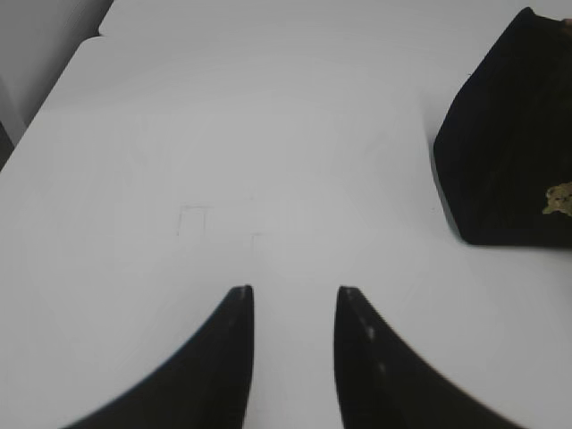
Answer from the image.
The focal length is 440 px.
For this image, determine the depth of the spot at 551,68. 305 mm.
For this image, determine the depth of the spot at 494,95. 364 mm.
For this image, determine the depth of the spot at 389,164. 465 mm.
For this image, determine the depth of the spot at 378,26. 680 mm.
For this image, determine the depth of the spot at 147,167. 465 mm.
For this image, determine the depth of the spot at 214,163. 469 mm.
